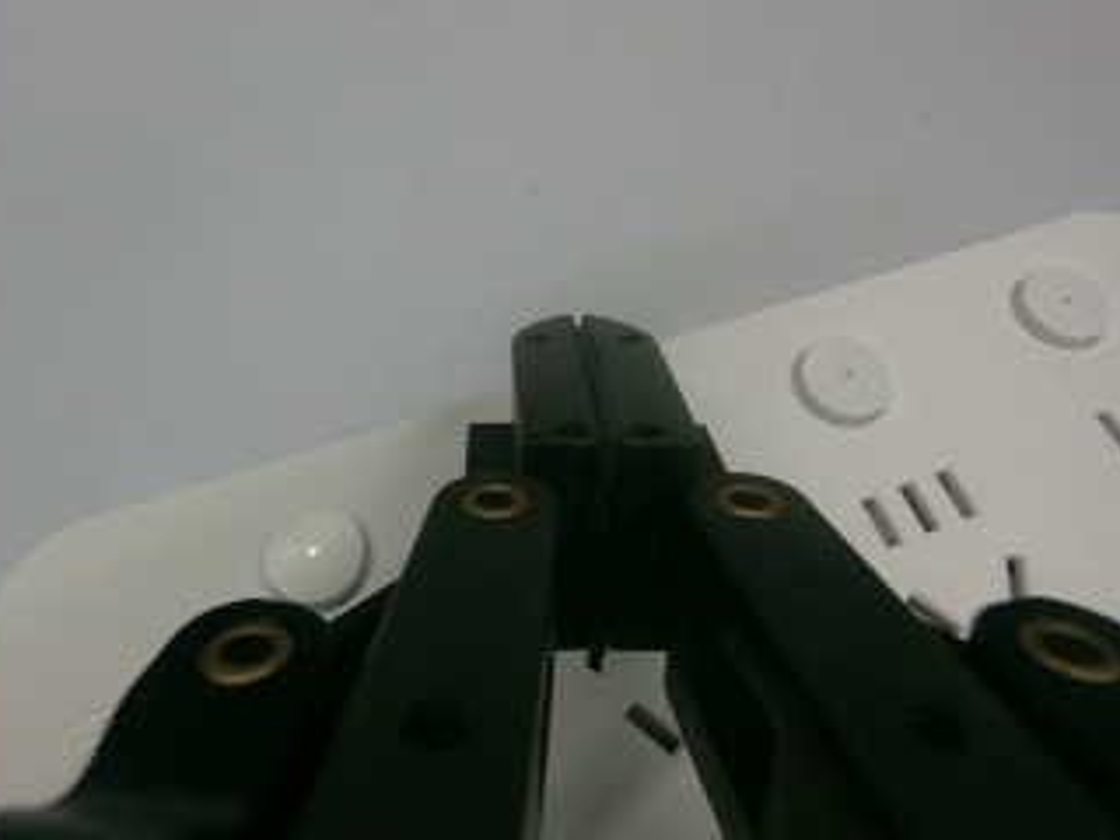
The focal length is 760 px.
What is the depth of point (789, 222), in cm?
17.6
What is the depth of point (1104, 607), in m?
0.106
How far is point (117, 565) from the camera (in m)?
0.106
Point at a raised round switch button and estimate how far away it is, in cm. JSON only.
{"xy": [316, 547], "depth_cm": 10.7}
